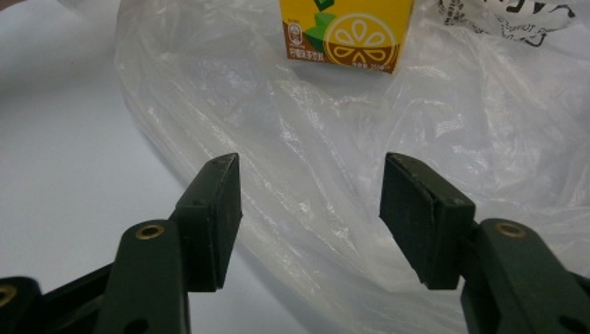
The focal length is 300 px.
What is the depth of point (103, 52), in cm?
24.7
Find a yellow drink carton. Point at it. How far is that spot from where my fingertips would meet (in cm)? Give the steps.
Where the fingertips would meet: pixel (318, 190), depth ≈ 11.2 cm
Yellow drink carton: pixel (347, 32), depth ≈ 16.4 cm
Ahead = object depth − fingertip depth = 16.4 − 11.2 = 5.2 cm
Right of the fingertips ≈ 2.0 cm
Down from the fingertips ≈ -8.2 cm
Straight-line distance = √(ahead² + right² + down²) = √(5.2² + 2.0² + (-8.2)²) = 9.9 cm
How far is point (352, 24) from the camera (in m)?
0.16
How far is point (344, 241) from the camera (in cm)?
14.4
